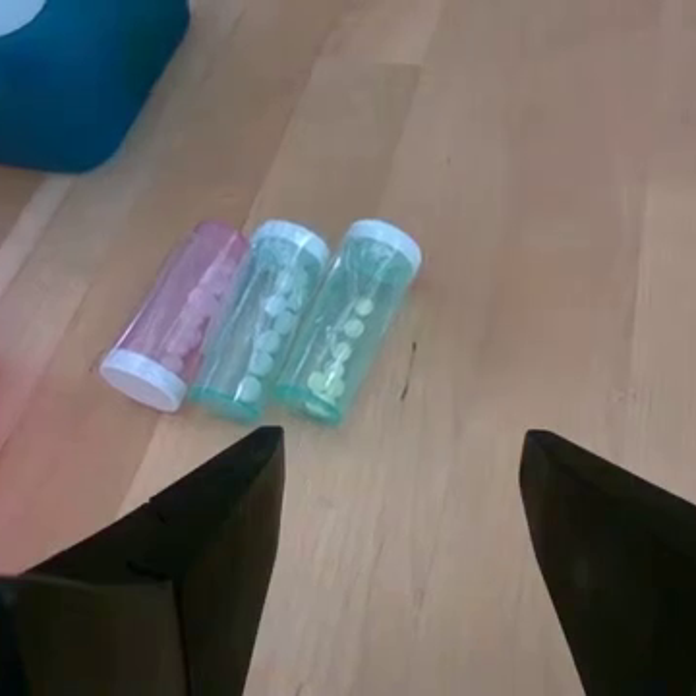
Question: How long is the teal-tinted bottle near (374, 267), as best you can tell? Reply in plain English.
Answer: Best guess, 65 mm.

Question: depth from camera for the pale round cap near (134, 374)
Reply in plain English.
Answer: Estimated at 188 mm.

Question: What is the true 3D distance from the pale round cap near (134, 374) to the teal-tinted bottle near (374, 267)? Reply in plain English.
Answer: Looks like 81 mm.

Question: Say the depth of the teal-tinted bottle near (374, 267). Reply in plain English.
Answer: It's 200 mm away.

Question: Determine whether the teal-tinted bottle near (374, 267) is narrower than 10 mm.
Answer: No.

